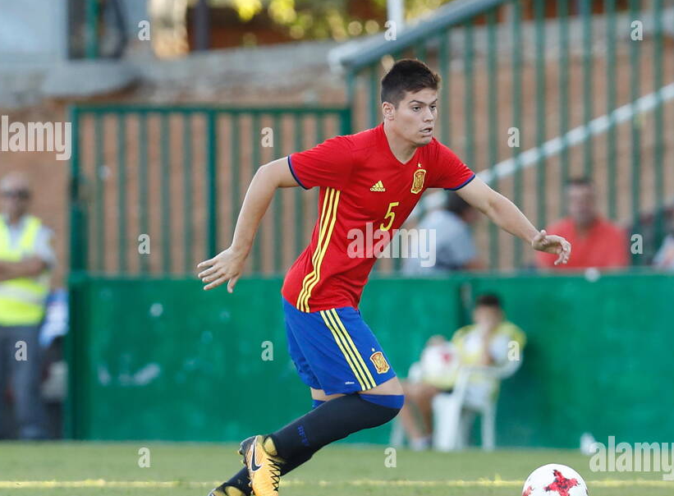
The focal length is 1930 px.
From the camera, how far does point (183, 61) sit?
25.7 meters

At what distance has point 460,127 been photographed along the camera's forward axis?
2311 centimetres

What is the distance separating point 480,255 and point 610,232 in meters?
7.67

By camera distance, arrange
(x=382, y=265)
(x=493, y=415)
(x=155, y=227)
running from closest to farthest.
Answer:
1. (x=493, y=415)
2. (x=382, y=265)
3. (x=155, y=227)

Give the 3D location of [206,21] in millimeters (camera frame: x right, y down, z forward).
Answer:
(-1753, -3040, 26120)

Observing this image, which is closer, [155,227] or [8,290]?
[8,290]

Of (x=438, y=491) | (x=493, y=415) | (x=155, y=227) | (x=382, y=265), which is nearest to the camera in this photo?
(x=438, y=491)

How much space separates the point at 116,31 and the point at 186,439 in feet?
34.4

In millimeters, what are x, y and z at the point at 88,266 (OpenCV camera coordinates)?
(-2097, 156, 16378)

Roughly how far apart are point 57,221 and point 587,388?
10.7 metres

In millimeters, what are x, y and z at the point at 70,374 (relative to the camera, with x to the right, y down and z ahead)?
(-2127, 1005, 15472)

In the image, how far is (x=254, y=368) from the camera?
15.1 metres

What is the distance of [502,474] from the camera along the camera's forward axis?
1170 centimetres

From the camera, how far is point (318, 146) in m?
8.61

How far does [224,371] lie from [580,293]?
9.68ft

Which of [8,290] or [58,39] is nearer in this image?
[8,290]

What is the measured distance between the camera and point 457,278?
14.6 metres

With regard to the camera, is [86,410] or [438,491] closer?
[438,491]

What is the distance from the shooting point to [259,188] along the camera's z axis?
844 centimetres

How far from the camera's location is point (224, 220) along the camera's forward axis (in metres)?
22.6

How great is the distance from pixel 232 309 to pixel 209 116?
63.5 inches

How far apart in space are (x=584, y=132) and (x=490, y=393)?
103 inches

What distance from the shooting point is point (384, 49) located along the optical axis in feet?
51.6
